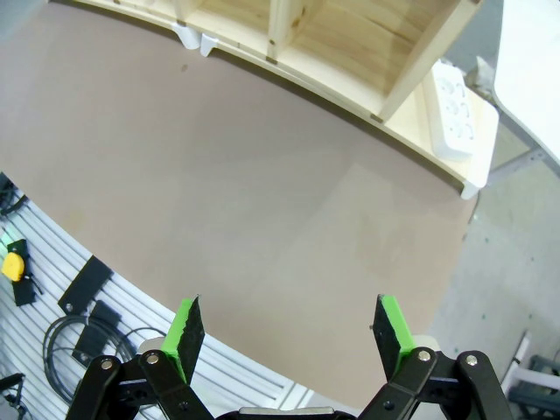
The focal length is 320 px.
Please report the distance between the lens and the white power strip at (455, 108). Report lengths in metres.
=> approximately 0.448m
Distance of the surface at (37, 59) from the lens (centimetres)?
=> approximately 50.6cm
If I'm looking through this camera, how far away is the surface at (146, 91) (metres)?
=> approximately 0.506m
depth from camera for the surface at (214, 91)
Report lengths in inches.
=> approximately 20.3in
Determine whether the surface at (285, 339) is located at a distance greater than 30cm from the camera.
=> yes
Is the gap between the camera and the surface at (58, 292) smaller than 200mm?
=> no
